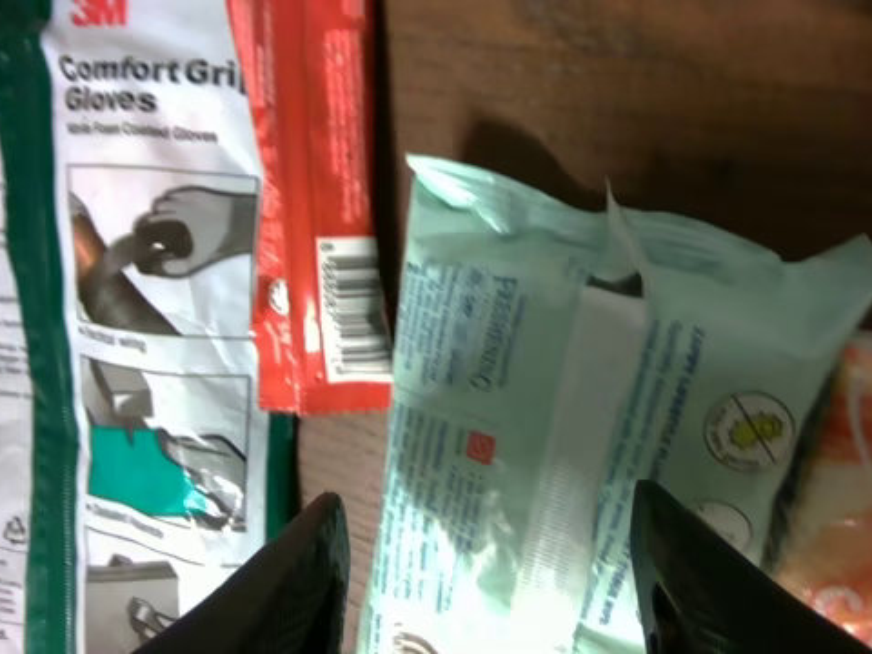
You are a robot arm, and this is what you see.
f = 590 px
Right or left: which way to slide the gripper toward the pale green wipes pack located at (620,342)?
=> Right.
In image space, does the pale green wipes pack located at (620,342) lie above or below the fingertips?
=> Above.
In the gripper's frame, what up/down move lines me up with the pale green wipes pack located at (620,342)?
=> 2.9 cm up.
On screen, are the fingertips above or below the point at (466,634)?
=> Above.
